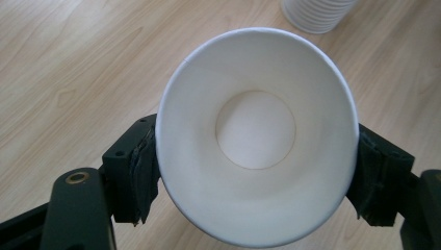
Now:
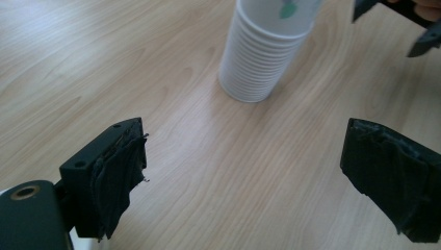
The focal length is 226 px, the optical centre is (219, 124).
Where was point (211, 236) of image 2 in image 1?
hidden
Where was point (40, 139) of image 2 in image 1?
[111, 70]
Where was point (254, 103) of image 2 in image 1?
[320, 35]
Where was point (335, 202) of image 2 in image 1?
[405, 135]
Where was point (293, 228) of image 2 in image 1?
hidden
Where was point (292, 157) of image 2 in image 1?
[362, 91]
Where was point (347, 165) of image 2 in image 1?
on the gripper
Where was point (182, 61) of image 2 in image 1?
out of view
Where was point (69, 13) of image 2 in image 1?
out of view
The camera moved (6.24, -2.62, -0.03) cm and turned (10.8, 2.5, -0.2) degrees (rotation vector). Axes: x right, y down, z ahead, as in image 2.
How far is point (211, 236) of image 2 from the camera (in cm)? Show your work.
Same point in image 1: hidden, so can't triangulate
Depth by eye ≈ 20.5 cm
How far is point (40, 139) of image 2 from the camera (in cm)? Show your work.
Same point in image 1: (111, 70)
Lens distortion: small
With the camera's turn undone = (111, 70) rotated by (-10.8, -2.5, 0.2) degrees = (102, 113)
Shift in x = 102 - 40 = 62 px
Pixels from centre = 102 - 219 = -117 px
Depth = (focal length · move right - pixels from centre · move ahead) / shift = (226 · 6.24 - (-117) · (-0.03)) / 62 = (1410.24 - 3.51) / 62 = 1406.73 / 62 = 22.7 cm
